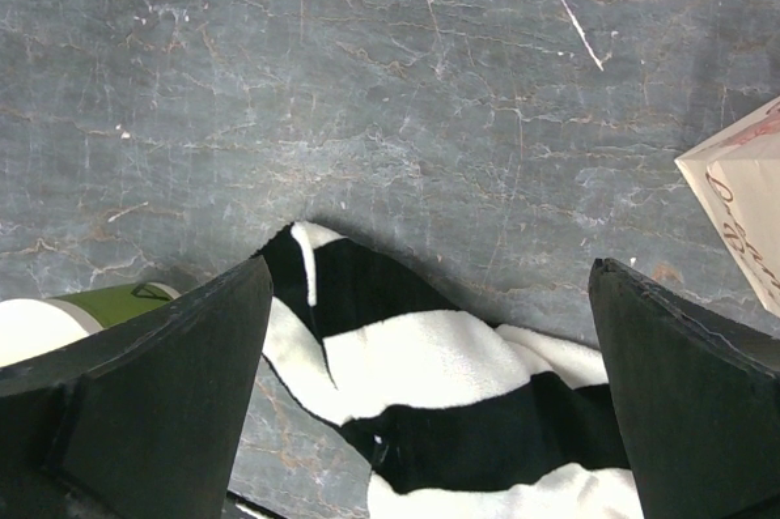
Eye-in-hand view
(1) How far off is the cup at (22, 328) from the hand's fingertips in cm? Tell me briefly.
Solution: Distance from the fingertips to the cup at (22, 328): 25.6 cm.
